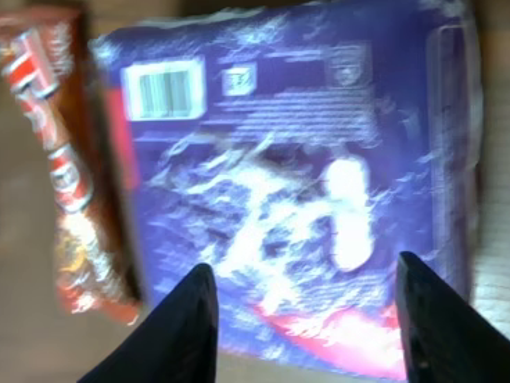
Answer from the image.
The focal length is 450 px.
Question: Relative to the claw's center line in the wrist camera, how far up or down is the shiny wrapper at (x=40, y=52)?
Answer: Up 0.6in

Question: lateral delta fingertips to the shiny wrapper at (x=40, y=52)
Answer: Left 4.8in

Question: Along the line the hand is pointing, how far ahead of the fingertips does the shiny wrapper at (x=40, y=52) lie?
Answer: 5.5in

